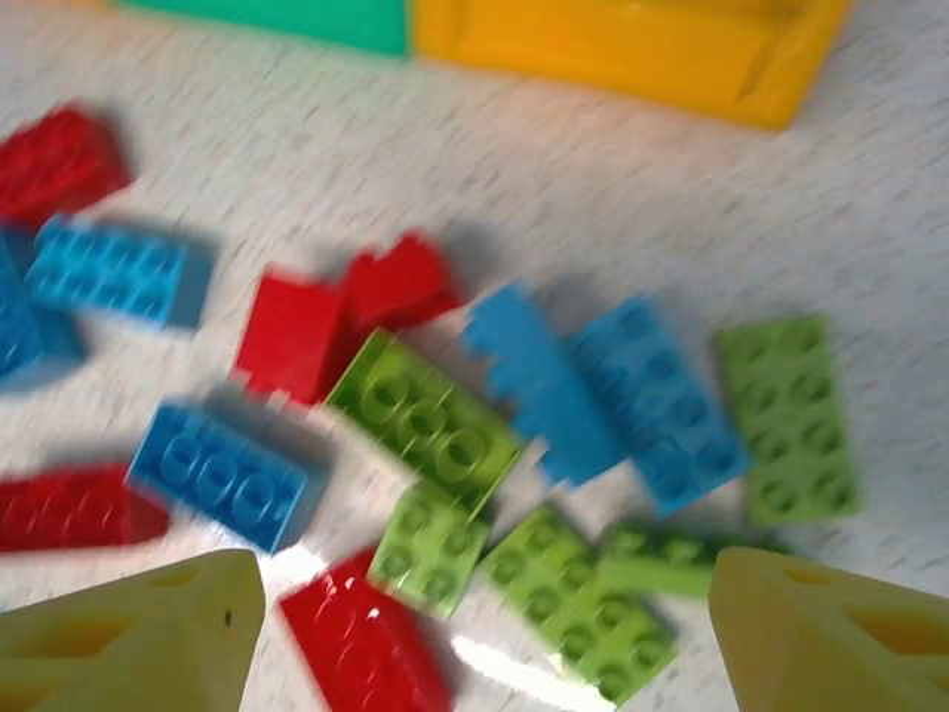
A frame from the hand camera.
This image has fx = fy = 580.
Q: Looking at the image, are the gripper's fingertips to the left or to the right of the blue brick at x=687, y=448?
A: Left
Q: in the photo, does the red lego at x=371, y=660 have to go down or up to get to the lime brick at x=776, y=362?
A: Up
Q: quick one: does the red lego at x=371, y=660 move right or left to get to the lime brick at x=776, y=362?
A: Right
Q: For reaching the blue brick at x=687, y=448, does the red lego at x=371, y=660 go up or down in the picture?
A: Up
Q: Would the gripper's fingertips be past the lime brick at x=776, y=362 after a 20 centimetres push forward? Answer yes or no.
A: Yes
